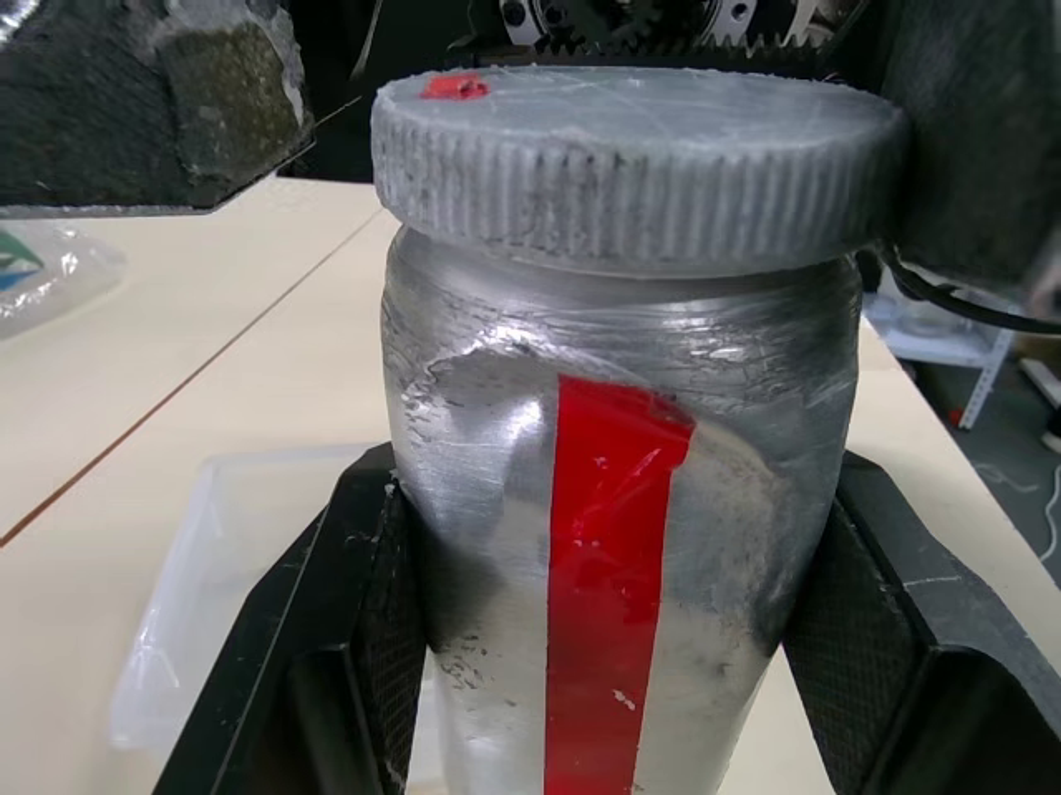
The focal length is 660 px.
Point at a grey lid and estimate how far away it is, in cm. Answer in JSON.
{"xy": [632, 156], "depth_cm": 5.0}
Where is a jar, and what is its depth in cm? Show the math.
Location: (615, 545)
Edge pixels: (392, 431), (844, 431)
Size in pixels = 844 - 392 = 452 px
Physical size ~ 4.6 cm
Depth = focal length * physical size / size in pixels = 660 * 4.6 / 452 = 6.7 cm
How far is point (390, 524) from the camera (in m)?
0.072
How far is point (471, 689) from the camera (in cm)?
8.0
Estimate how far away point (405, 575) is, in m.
0.076
